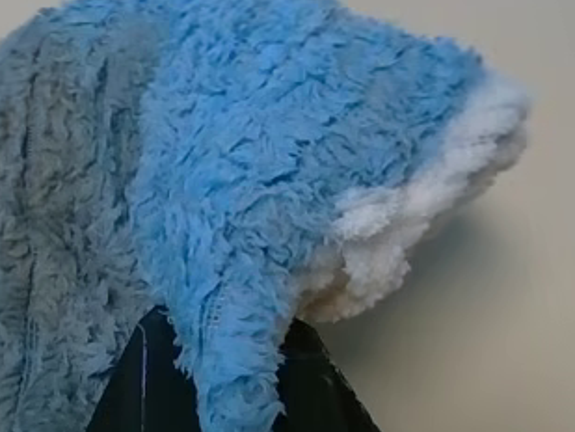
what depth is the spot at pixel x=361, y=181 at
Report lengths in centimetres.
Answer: It's roughly 11.6 cm from the lens.
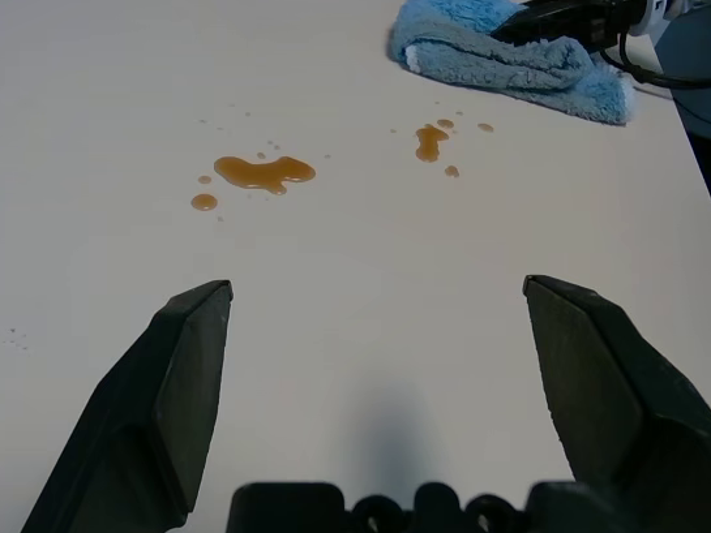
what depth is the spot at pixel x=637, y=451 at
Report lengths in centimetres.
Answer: It's roughly 8.0 cm from the lens.
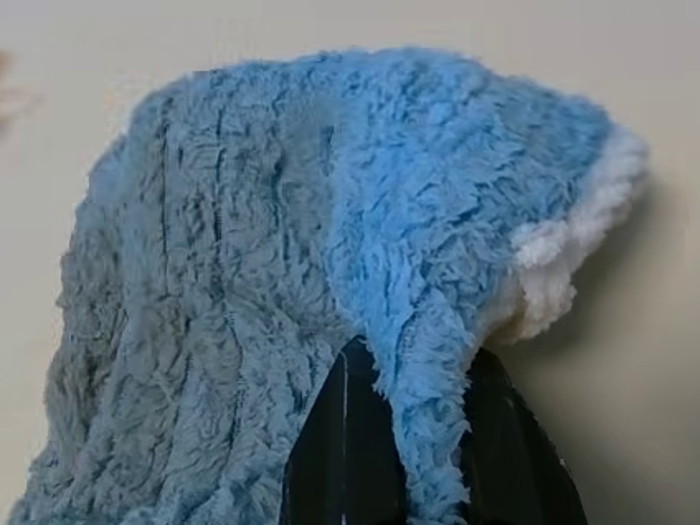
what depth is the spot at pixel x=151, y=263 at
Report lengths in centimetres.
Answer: It's roughly 12.6 cm from the lens.
